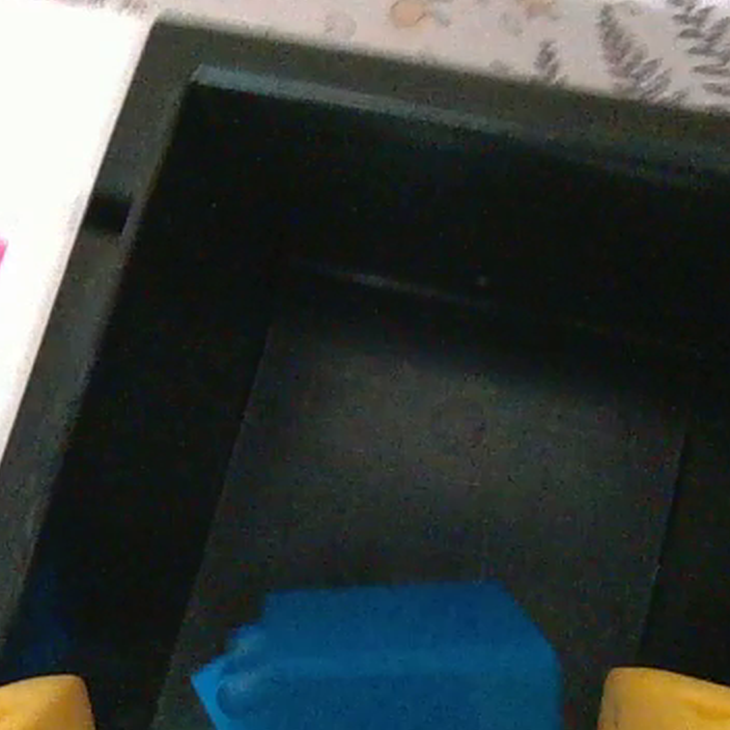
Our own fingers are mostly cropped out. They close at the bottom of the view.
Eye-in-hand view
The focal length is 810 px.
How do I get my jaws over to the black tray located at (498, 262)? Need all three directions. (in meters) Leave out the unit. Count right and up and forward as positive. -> [+0.032, +0.029, +0.089]
